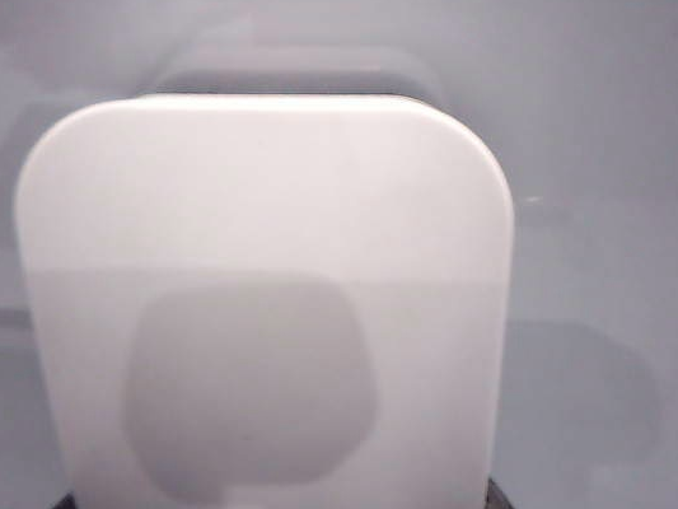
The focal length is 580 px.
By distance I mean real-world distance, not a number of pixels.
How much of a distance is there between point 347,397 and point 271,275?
2.0 centimetres

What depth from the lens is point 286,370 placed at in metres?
0.078

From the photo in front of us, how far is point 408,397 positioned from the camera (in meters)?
0.080

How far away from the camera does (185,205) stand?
72 mm

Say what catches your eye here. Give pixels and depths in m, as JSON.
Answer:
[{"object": "whiteboard eraser", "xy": [265, 320], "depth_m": 0.076}]

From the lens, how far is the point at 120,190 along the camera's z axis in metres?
0.072

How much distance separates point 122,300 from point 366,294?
0.104 feet

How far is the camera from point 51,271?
0.245ft

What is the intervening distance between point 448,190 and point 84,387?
0.055m

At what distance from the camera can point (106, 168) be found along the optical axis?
7.1 cm

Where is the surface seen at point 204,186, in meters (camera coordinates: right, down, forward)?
(-0.017, -0.008, 0.072)

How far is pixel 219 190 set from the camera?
72mm

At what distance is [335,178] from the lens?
0.235ft

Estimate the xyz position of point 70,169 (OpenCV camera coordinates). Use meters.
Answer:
(-0.032, -0.010, 0.071)
